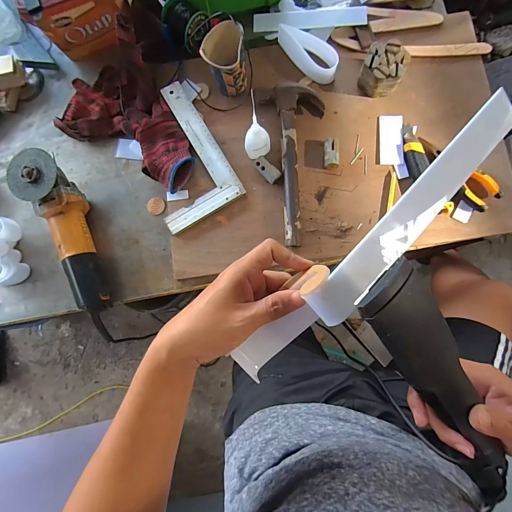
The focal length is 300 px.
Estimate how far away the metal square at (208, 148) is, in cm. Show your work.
Endpoints: (160, 90), (228, 203)
True size ≈ 24.3 cm
Size in pixels = √((228 - 160)² + (203 - 90)²) = 132 px
Depth = focal length · true size / size in pixels = 300 · 24.3 / 132 = 55.2 cm
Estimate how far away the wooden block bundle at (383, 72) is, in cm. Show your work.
Endpoints: (394, 39), (372, 97)
True size ≈ 10.9 cm
Size in pixels = √((394 - 372)² + (97 - 39)²) = 62 px
Depth = focal length · true size / size in pixels = 300 · 10.9 / 62 = 52.7 cm
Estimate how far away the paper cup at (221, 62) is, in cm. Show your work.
Endpoints: (222, 21), (231, 97)
True size ≈ 13.3 cm
Size in pixels = √((231 - 222)² + (97 - 21)²) = 77 px
Depth = focal length · true size / size in pixels = 300 · 13.3 / 77 = 51.8 cm
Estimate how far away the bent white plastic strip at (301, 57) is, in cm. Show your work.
Endpoints: (277, 33), (335, 72)
True size ≈ 12.7 cm
Size in pixels = √((335 - 277)² + (72 - 33)²) = 70 px
Depth = focal length · true size / size in pixels = 300 · 12.7 / 70 = 54.4 cm
